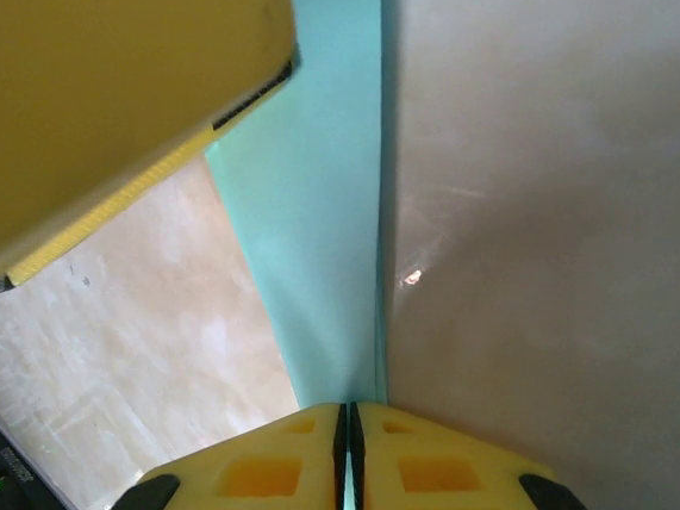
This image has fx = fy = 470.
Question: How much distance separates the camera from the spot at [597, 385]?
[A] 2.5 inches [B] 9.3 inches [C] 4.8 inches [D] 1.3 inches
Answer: [A] 2.5 inches

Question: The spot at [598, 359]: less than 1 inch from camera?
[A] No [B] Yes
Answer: [A] No

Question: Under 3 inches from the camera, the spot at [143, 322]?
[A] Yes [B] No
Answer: [B] No

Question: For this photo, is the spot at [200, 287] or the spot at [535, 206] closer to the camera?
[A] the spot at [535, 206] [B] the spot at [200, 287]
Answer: [A] the spot at [535, 206]

